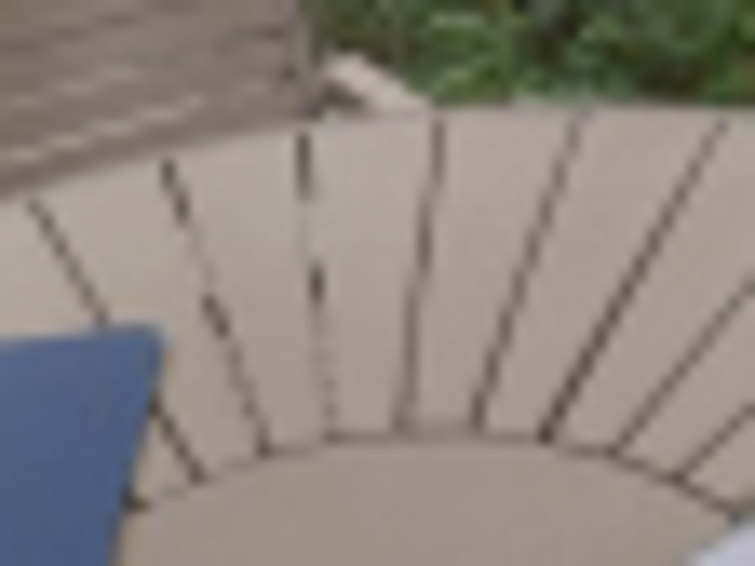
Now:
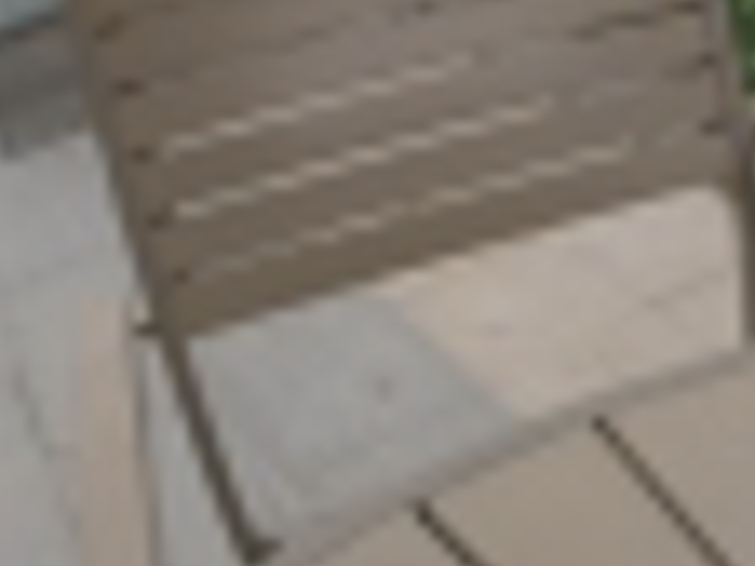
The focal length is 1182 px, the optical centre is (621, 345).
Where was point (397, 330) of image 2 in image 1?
hidden
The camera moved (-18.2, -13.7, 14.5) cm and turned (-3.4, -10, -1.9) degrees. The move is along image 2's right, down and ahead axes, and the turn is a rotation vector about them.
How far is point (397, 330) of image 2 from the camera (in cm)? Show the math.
Match in image 1: hidden, so can't triangulate
Depth by eye ≈ 179.4 cm
